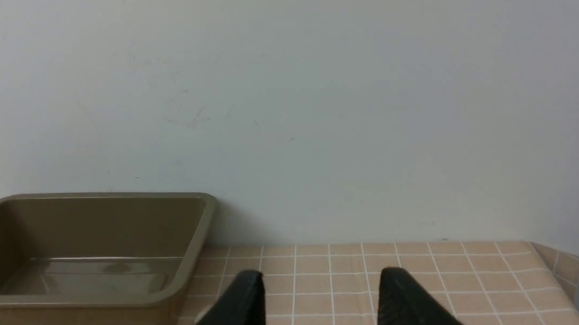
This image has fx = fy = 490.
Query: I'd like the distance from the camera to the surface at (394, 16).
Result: 57.8 centimetres
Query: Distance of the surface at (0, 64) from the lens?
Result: 61.5 centimetres
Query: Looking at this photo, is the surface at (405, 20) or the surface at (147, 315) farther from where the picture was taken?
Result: the surface at (405, 20)
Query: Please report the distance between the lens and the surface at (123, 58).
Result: 60.7 centimetres
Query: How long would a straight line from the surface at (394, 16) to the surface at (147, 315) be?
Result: 43.1 centimetres
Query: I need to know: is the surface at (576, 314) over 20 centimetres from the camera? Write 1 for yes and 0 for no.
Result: 1
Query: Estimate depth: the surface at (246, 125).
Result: 63.9 centimetres
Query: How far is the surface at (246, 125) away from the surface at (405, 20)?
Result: 23.5 centimetres
